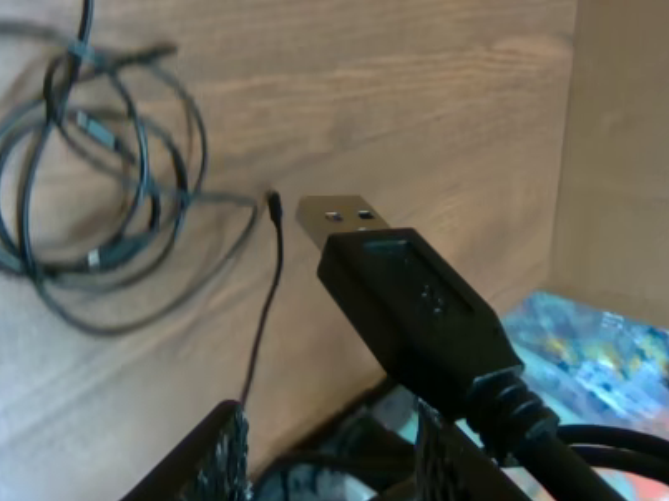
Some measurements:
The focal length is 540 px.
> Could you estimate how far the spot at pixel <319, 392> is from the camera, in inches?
23in
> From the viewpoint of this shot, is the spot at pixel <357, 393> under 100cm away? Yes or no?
yes
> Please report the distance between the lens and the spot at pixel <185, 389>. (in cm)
44cm
